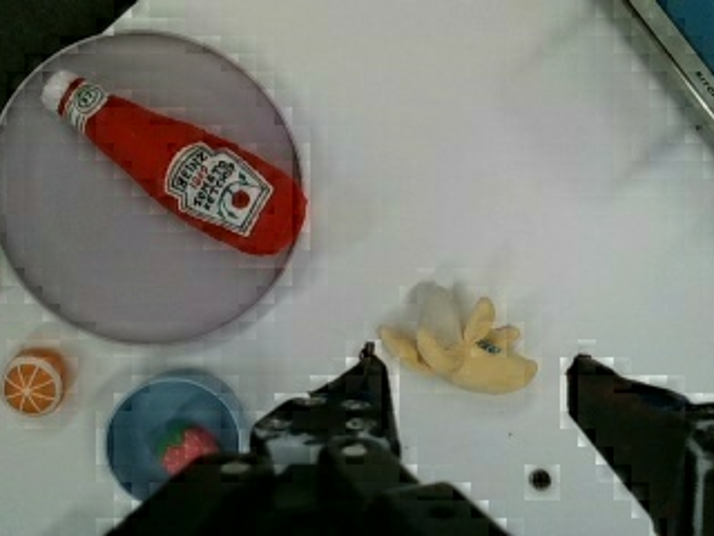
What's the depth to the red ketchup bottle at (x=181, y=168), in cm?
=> 51.5
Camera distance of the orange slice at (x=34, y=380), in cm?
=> 55.4
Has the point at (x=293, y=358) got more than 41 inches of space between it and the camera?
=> no
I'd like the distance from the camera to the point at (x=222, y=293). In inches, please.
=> 22.5
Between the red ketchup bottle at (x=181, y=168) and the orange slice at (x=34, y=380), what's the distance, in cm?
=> 21.3
